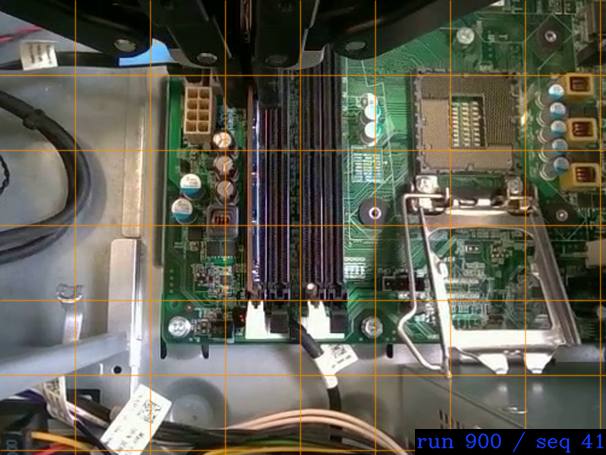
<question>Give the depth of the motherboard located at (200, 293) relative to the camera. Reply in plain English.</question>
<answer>The range from the camera to the motherboard located at (200, 293) is 17.8 centimetres.</answer>
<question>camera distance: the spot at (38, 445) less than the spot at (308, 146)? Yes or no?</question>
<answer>yes</answer>
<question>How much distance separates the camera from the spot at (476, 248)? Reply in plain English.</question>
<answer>The photo places the spot at (476, 248) at a depth of 18.8 centimetres.</answer>
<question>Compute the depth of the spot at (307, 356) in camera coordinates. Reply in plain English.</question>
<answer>From the lens, the spot at (307, 356) is about 18.6 centimetres away.</answer>
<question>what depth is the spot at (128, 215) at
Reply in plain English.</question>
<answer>From where the picture was taken, the spot at (128, 215) is about 19.3 centimetres away.</answer>
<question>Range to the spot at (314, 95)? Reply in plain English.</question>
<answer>Measured from the camera, the spot at (314, 95) is 18.5 centimetres away.</answer>
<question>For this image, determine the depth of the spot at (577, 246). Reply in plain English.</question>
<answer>Along the camera's viewing axis, the spot at (577, 246) is 19.1 centimetres out.</answer>
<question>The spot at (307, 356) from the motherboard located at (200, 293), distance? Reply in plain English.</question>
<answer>Straight-line distance, the spot at (307, 356) to the motherboard located at (200, 293): 4.8 centimetres.</answer>
